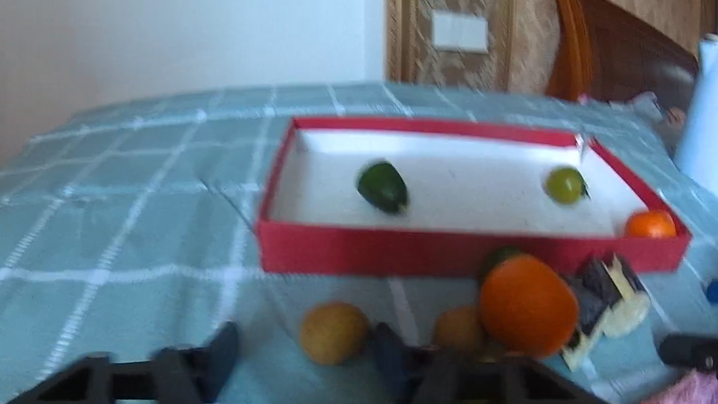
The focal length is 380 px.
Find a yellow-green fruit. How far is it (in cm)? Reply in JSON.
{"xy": [333, 330], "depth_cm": 15.1}
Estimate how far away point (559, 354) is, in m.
0.15
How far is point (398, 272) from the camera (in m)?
0.20
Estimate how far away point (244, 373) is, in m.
0.16
